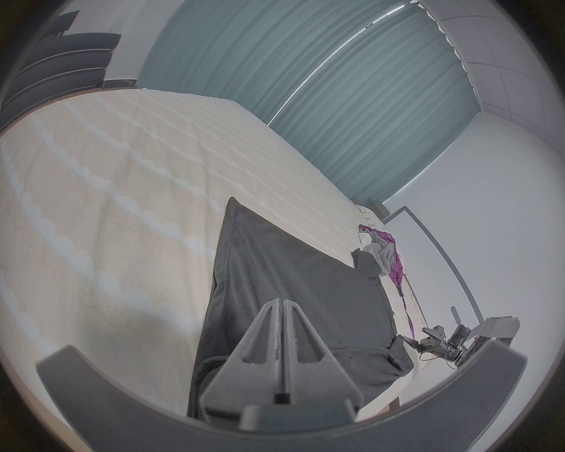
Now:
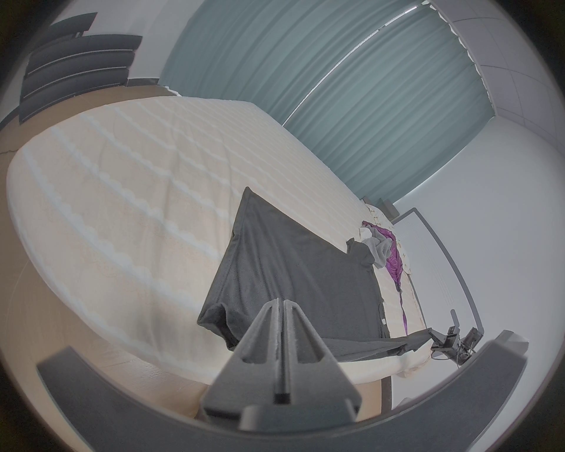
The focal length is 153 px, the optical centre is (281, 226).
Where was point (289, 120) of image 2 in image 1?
[274, 120]
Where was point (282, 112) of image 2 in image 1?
[266, 111]
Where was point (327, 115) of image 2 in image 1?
[314, 114]
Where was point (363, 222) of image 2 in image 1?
[360, 226]
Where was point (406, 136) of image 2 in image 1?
[395, 135]
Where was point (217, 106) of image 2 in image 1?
[194, 101]
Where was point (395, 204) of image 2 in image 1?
[384, 203]
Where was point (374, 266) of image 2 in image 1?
[380, 276]
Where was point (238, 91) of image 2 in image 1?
[220, 90]
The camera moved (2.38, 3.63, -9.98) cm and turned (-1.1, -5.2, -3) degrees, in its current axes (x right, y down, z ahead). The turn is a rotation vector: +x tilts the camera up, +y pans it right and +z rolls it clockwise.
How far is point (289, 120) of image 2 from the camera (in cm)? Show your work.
Match in image 1: (274, 120)
Lens distortion: too large to triangulate
Estimated depth ≈ 139.1 cm
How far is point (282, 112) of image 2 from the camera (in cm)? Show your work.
Match in image 1: (266, 111)
Lens distortion: too large to triangulate
Estimated depth ≈ 134.7 cm
